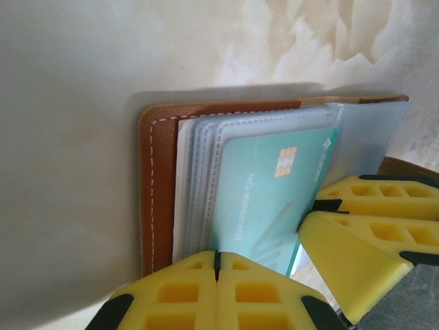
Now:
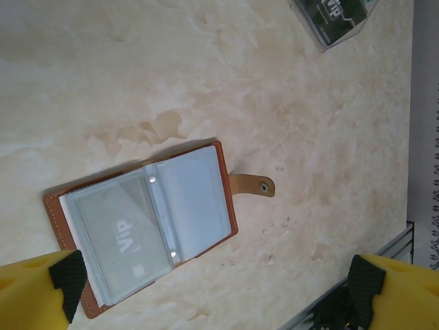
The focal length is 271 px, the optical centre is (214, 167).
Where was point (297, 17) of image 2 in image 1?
out of view
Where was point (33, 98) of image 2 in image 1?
out of view
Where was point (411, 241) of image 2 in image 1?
hidden
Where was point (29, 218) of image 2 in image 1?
[61, 180]
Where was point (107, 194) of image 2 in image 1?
[252, 153]
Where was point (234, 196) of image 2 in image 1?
hidden
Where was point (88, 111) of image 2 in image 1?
out of view
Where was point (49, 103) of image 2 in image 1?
out of view
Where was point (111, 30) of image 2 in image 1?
out of view
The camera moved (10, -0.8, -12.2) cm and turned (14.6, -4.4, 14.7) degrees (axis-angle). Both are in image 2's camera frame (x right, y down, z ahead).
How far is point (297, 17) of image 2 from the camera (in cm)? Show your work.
In image 1: out of view, so can't triangulate
Depth ≈ 33.1 cm
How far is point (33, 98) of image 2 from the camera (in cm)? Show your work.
In image 1: out of view, so can't triangulate
Depth ≈ 17.9 cm
